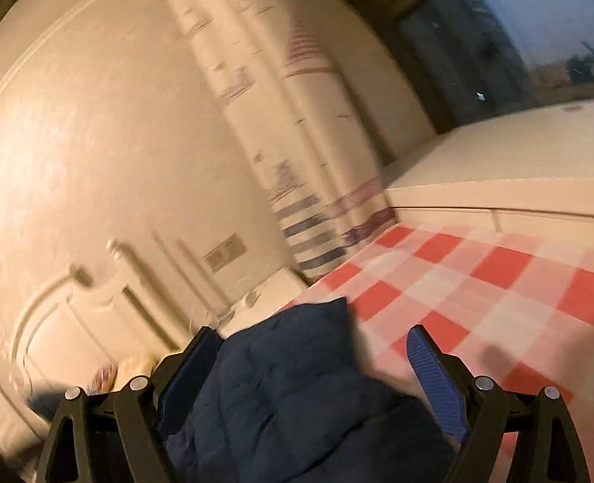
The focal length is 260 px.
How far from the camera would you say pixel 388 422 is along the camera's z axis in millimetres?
128

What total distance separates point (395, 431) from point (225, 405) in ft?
0.641

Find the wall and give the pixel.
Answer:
[78, 147]

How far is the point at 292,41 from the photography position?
348 mm

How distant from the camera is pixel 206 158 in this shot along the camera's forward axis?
3.374 feet

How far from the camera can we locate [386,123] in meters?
0.658

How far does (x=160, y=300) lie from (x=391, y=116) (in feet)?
3.632

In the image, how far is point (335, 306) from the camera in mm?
296

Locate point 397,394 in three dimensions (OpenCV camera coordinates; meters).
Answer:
(0.067, 0.102, 0.147)

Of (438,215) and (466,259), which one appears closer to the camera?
(466,259)

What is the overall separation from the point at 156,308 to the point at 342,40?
1.184m

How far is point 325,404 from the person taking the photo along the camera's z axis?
0.549 feet

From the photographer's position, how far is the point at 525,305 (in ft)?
0.497

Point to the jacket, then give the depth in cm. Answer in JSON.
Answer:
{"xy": [294, 408], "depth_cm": 18.5}

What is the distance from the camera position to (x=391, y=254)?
0.372m

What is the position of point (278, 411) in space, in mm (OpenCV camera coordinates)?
(-18, 145, 193)

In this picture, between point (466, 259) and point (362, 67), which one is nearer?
point (466, 259)

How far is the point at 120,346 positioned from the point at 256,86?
3.993 feet

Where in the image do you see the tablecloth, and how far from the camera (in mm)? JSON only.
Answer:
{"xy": [503, 293], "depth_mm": 179}

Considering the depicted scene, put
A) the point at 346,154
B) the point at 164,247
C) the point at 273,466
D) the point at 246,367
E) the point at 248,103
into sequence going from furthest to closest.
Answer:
the point at 164,247 > the point at 248,103 > the point at 346,154 > the point at 246,367 > the point at 273,466
